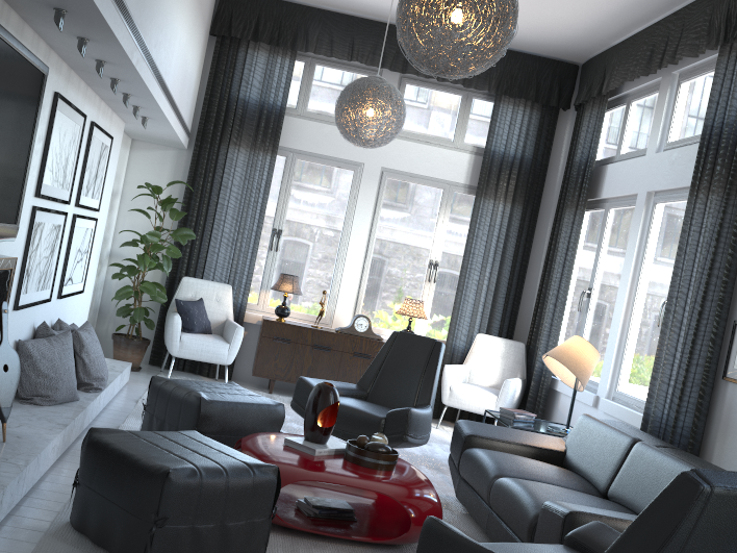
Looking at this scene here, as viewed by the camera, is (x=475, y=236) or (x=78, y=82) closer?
(x=78, y=82)

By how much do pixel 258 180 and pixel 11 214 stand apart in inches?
171

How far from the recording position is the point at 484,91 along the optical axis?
8.26 meters

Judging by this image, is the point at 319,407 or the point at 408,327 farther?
the point at 408,327

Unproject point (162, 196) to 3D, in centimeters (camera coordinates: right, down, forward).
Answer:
(-178, -70, 791)

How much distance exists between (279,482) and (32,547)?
0.91 metres

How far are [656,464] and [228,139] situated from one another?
15.9 feet

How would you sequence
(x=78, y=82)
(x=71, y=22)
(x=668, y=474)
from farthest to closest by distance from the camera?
(x=78, y=82)
(x=668, y=474)
(x=71, y=22)

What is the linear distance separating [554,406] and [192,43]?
3994 millimetres

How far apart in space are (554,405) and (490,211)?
178 centimetres

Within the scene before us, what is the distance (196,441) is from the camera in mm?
3606

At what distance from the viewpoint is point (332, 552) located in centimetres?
376

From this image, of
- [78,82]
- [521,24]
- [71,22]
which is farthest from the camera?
[521,24]

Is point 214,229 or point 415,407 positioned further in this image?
point 214,229

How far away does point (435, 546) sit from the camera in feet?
9.26

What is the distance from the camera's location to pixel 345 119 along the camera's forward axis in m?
6.75

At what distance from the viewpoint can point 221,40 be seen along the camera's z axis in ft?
25.7

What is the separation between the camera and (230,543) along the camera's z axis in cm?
330

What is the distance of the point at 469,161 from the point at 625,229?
5.73ft

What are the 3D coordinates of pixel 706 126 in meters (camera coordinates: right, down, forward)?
(2.02, -0.90, 5.68)

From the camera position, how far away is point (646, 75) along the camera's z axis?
6657mm

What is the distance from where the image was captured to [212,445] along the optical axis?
359 cm

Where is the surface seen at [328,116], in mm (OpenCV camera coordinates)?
(-353, -1405, 8082)
